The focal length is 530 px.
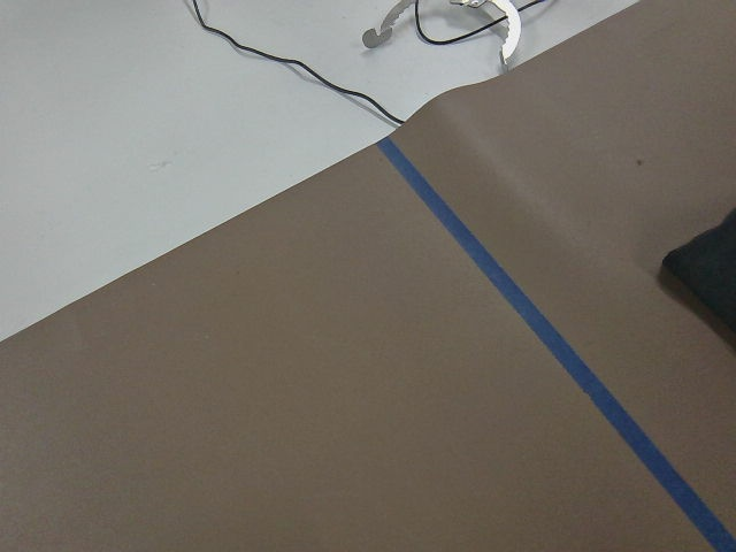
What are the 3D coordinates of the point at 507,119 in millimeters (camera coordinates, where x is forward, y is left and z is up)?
(367, -95, 110)

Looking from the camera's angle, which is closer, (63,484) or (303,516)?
(303,516)

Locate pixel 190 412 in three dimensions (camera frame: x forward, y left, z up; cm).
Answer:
(29.9, 9.9, -7.4)

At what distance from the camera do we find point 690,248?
11.84 inches

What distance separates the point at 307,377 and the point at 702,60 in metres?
0.345

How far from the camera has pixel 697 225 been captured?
0.310 metres

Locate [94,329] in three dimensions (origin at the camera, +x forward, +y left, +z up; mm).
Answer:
(332, 170, -31)

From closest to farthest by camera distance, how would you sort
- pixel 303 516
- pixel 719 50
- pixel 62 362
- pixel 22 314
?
pixel 303 516 < pixel 62 362 < pixel 719 50 < pixel 22 314

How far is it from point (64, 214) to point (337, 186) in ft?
1.048

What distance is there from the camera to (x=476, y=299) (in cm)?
30.6

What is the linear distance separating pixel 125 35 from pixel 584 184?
59.3 centimetres

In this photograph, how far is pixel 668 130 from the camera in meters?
0.345

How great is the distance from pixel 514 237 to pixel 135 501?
0.257 m

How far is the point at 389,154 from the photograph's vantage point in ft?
1.199

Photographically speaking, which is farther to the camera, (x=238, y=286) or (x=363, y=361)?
(x=238, y=286)

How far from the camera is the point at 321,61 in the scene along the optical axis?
586 mm

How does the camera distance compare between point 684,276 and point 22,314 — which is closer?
point 684,276

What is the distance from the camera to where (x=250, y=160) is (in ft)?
1.720

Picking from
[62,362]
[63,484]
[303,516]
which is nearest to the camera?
[303,516]

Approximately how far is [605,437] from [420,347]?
10.2 cm

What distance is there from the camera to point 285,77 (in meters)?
0.580

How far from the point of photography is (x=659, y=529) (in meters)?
0.239

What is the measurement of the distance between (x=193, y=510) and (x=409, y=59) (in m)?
0.478
